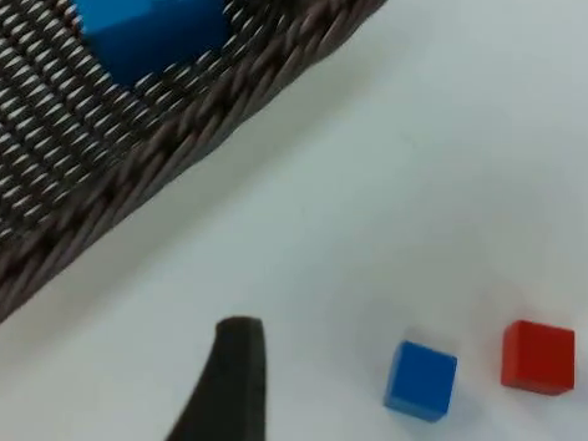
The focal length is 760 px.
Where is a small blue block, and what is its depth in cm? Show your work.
Pixel: (421, 373)
Opposite edges: (412, 416), (429, 349)
Apparent size = √((429 - 412)² + (416 - 349)²) = 69 px
Physical size ≈ 3.6 cm
Depth = focal length · physical size / apparent size = 760 · 3.6 / 69 = 39.7 cm
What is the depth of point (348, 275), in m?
0.433
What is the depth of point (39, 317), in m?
0.426
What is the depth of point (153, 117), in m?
0.467
